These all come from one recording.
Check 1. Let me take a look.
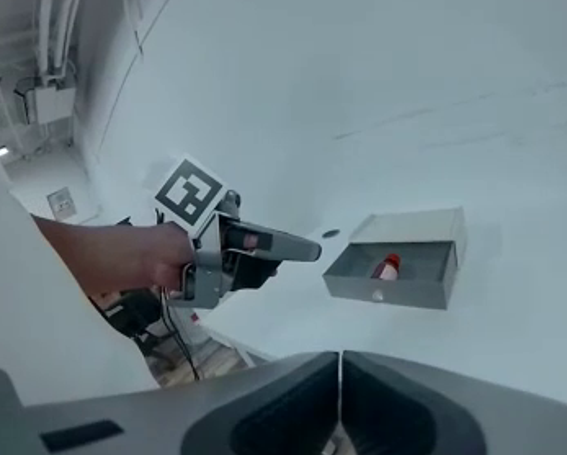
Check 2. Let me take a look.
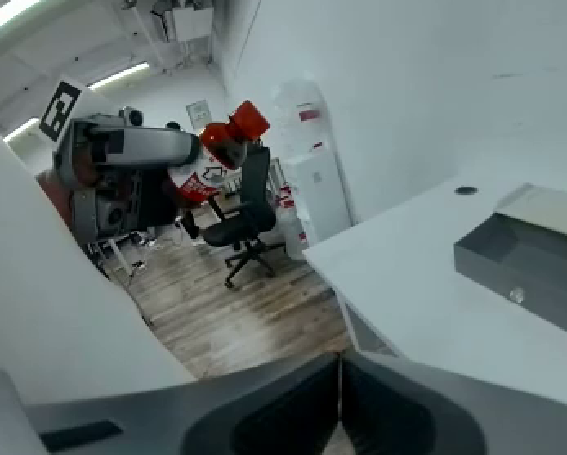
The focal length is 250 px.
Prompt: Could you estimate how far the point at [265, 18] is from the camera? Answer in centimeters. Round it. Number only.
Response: 144

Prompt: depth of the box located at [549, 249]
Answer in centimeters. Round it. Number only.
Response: 22

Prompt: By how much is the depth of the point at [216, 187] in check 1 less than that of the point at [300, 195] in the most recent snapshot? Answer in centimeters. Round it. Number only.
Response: 114

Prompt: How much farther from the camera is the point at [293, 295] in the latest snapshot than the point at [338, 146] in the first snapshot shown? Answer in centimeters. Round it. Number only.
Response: 75

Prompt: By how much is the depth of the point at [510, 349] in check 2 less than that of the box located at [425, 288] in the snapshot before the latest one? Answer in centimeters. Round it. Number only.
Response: 13

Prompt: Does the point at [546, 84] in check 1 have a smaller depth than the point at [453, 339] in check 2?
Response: no

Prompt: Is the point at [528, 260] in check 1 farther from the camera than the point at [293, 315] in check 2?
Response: no

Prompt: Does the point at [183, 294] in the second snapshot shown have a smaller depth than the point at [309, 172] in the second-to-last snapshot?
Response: no

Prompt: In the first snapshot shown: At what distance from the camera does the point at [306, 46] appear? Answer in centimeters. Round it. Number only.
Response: 67

